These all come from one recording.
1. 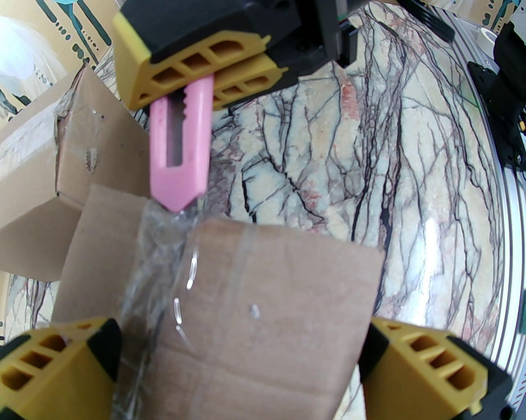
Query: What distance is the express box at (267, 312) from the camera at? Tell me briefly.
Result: About 80 mm from the camera.
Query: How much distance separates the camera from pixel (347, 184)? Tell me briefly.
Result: It's 261 mm away.
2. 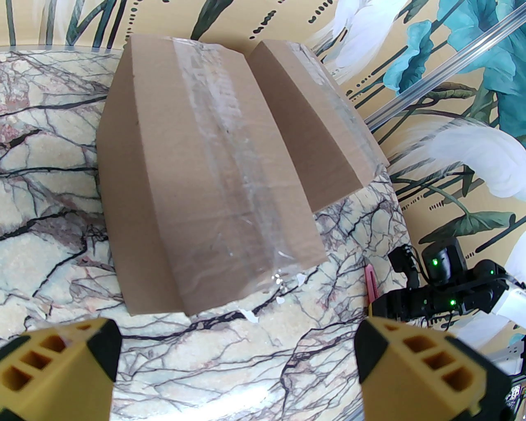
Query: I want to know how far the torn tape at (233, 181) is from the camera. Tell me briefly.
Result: 189 mm, roughly.
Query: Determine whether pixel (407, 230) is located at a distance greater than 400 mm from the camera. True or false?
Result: true
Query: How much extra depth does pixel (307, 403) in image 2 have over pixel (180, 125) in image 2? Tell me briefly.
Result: It's 139 mm deeper.
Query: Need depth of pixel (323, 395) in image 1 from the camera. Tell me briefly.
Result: 65 mm or so.
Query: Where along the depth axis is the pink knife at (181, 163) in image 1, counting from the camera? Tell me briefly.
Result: Around 102 mm.
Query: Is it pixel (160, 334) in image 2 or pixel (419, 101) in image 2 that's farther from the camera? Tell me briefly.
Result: That's pixel (419, 101) in image 2.
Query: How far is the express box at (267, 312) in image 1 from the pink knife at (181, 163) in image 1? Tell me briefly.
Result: 61 mm or so.
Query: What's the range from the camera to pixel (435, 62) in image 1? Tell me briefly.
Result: Maybe 289 mm.
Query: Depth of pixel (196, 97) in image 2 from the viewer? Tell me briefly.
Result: It's about 201 mm away.
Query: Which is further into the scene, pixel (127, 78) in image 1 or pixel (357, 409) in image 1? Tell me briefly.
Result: Pixel (357, 409) in image 1, by depth.
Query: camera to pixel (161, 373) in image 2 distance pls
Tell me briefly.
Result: Close to 252 mm.
